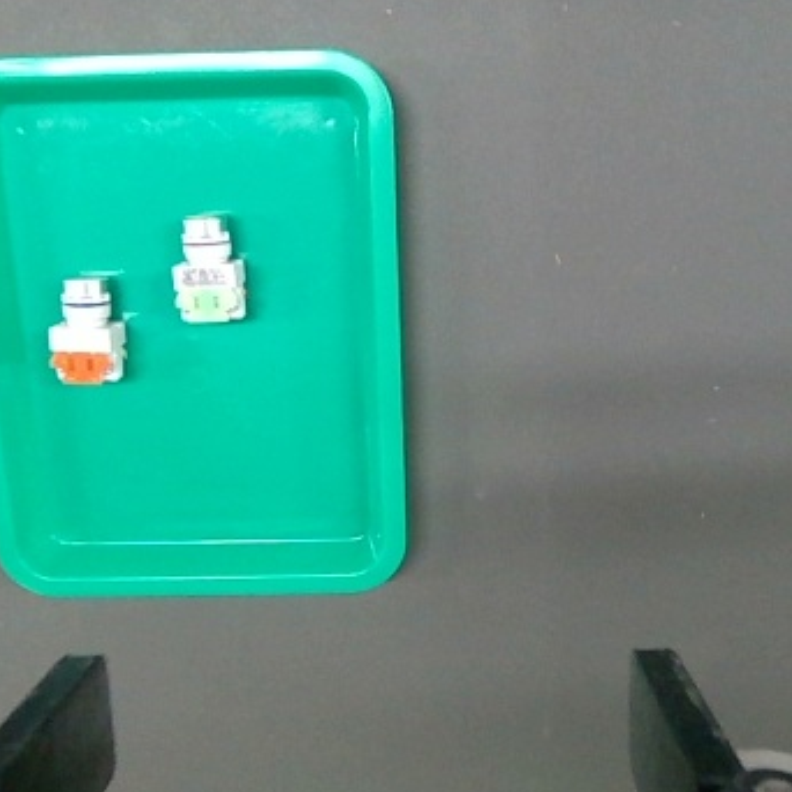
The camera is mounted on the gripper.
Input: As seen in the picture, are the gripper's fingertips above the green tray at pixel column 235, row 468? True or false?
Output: False.
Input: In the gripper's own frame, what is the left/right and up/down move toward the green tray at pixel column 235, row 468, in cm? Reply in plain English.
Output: The sideways and vertical offset from the gripper's axis to the green tray at pixel column 235, row 468 is 11.8cm to the left and 3.7cm down.
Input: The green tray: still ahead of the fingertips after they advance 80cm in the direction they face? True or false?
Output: false
